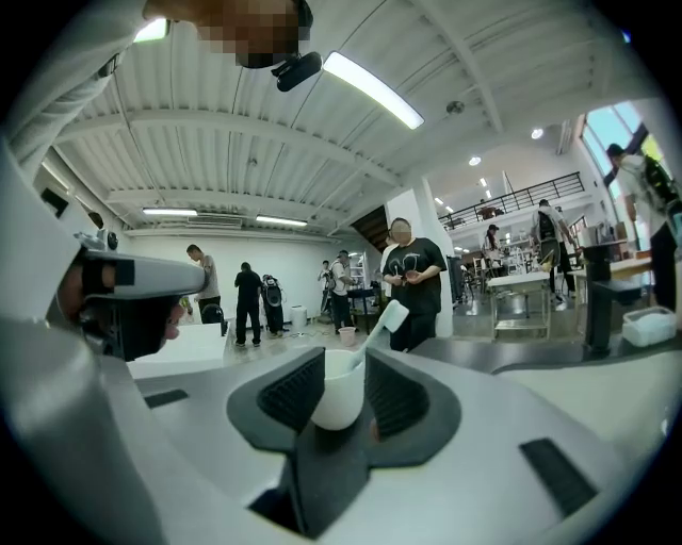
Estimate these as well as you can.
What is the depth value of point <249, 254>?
3.6 m or so.

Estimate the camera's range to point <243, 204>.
Looks like 2.5 m.

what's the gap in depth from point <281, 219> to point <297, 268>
Roughly 1.2 m.

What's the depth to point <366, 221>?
I'd estimate 3.7 m.

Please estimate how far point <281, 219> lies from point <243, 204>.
Somewhere around 0.8 m.

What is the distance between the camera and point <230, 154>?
About 1.6 m.

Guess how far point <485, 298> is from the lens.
Around 2.6 m.

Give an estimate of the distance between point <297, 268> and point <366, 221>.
2.1 m

